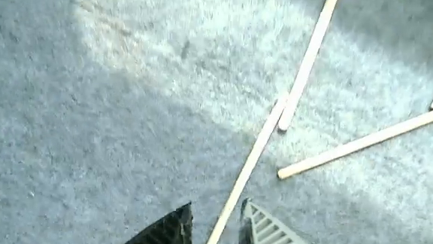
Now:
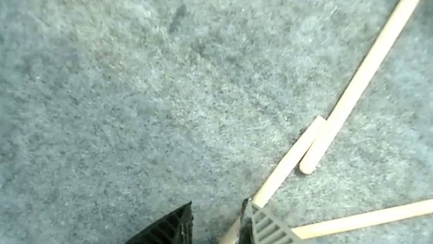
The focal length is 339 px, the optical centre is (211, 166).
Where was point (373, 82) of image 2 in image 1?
[316, 65]
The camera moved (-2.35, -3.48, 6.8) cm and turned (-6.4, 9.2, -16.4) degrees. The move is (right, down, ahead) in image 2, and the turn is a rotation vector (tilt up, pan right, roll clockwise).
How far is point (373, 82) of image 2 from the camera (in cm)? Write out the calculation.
Same point in image 1: (316, 65)
Lens distortion: small
With the camera's turn undone = (316, 65) rotated by (6.4, -9.2, 16.4) degrees = (291, 54)
Shift in x = 291 - 373 = -82 px
Pixels from centre = 291 - 211 = 80 px
Depth = (focal length · move right - pixels from centre · move ahead) / shift = (339 · (-2.35) - 80 · 6.8) / (-82) = (-796.65 - 544) / (-82) = -1340.65 / (-82) = 16.3 cm
